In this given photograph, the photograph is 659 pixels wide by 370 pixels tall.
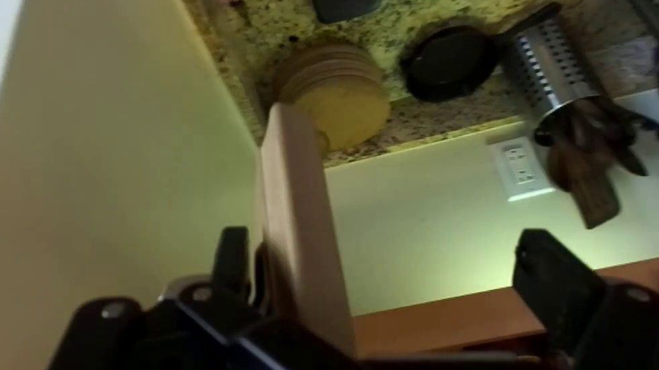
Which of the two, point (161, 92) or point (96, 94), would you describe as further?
point (161, 92)

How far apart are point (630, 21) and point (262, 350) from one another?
0.98m

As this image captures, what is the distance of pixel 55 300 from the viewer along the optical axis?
0.24 meters

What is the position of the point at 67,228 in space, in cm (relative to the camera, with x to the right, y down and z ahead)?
(-14.7, 2.4, 26.8)

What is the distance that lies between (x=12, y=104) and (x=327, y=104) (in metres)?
0.59

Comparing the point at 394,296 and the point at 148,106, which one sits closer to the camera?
the point at 148,106

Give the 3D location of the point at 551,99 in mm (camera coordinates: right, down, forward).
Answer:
(326, -125, 763)

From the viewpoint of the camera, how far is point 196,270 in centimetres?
44.7

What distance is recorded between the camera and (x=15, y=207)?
9.05 inches

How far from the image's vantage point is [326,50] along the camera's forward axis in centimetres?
78.4

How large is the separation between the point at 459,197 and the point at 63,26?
2.216ft

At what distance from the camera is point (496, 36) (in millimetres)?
836

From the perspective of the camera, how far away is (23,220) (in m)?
0.23

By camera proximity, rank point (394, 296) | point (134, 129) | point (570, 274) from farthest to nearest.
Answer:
point (394, 296)
point (134, 129)
point (570, 274)

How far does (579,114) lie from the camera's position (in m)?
0.76

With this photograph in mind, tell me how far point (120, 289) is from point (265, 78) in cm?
57.8

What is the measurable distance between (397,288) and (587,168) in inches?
13.22

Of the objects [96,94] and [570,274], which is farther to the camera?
[96,94]

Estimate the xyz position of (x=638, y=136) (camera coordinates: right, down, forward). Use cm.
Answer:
(50.5, -7.9, 85.8)

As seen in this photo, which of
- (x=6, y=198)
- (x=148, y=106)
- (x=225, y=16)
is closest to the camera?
(x=6, y=198)

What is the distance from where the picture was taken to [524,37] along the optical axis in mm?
819

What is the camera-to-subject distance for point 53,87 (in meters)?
0.28
